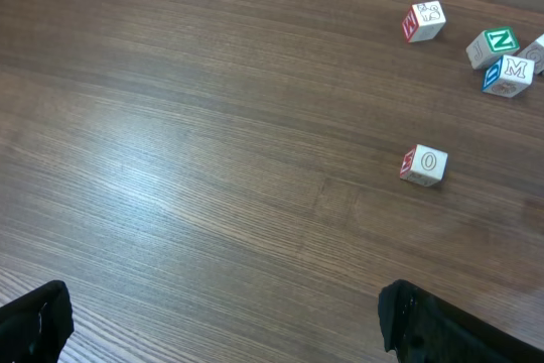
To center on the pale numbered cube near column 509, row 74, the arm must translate right.
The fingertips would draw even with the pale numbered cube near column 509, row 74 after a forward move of 29.9 cm.
